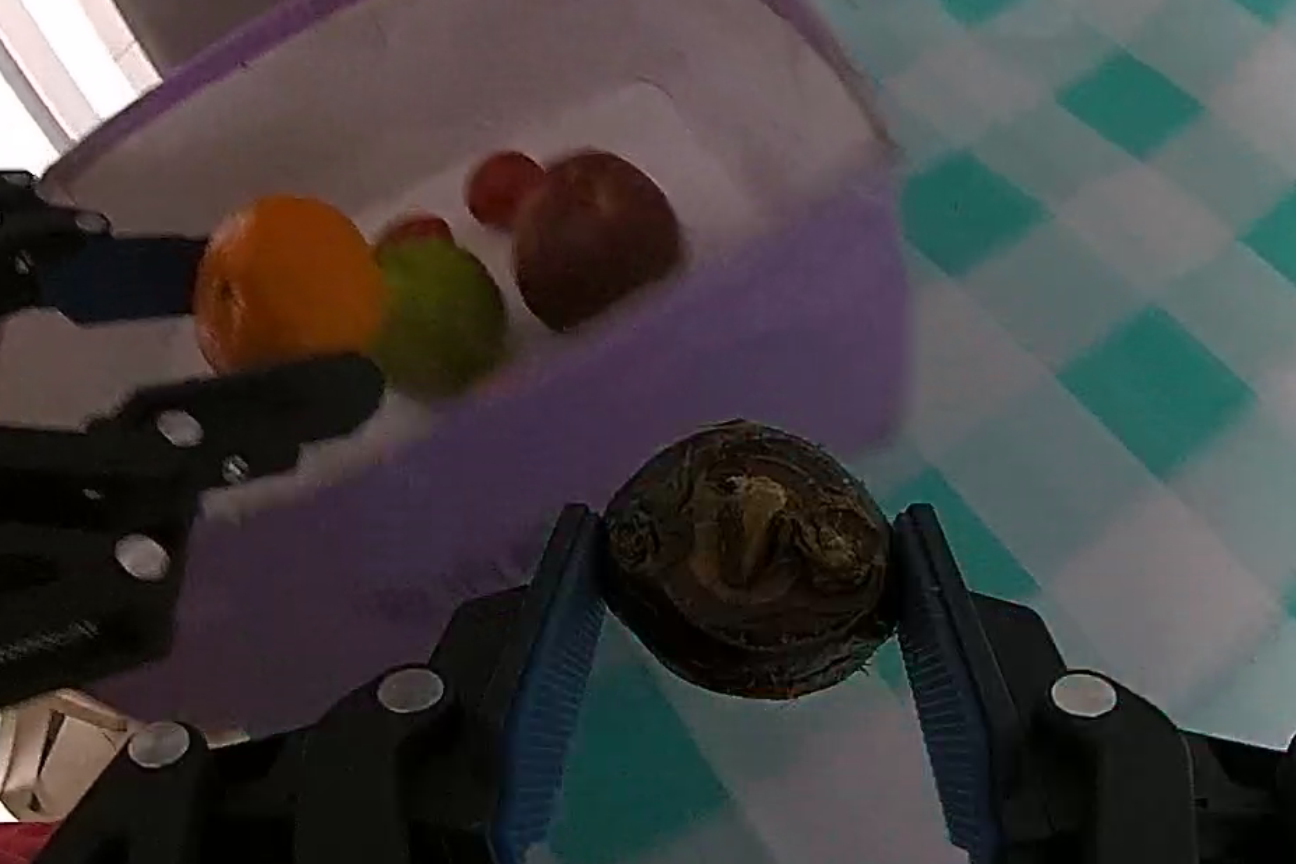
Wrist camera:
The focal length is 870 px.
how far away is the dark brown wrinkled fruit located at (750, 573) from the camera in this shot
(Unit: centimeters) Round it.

That's 11 cm.

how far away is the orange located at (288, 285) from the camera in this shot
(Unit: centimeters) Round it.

That's 14 cm.

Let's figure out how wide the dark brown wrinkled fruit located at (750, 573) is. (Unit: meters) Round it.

0.04 m wide.

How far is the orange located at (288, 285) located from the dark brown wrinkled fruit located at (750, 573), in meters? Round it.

Estimated: 0.10 m.

